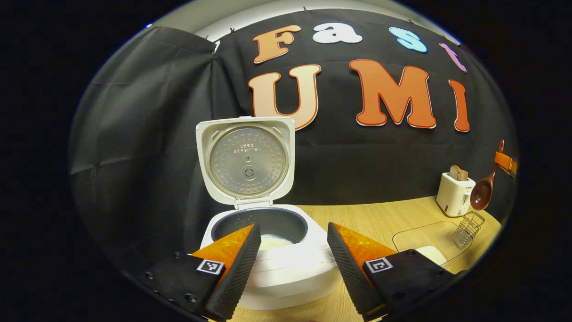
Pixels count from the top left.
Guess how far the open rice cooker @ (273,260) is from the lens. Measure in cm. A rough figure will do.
14 centimetres
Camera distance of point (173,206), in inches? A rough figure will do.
20 inches
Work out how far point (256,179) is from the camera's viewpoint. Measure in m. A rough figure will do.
0.38 metres
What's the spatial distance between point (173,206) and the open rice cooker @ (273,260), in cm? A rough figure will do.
61 centimetres
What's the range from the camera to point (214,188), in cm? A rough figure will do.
34 centimetres
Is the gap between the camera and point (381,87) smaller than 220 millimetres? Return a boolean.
false
